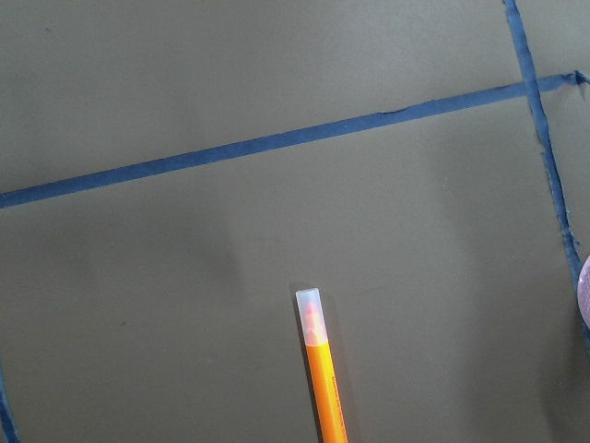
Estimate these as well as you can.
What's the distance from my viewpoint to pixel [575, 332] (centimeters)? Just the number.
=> 29.5
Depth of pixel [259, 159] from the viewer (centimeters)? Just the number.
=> 29.7
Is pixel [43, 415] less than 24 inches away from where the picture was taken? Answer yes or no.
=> yes
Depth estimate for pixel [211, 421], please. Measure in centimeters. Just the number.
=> 28.8
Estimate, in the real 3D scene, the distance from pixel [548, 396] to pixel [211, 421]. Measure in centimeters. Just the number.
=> 23.0
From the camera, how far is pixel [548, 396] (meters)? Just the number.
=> 0.293
